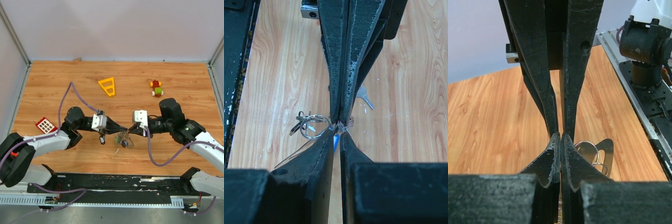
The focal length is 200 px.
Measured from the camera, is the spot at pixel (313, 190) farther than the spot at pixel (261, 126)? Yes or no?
No
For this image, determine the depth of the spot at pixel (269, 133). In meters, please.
Roughly 0.32 m
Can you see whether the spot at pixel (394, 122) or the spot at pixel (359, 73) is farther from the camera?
The spot at pixel (394, 122)
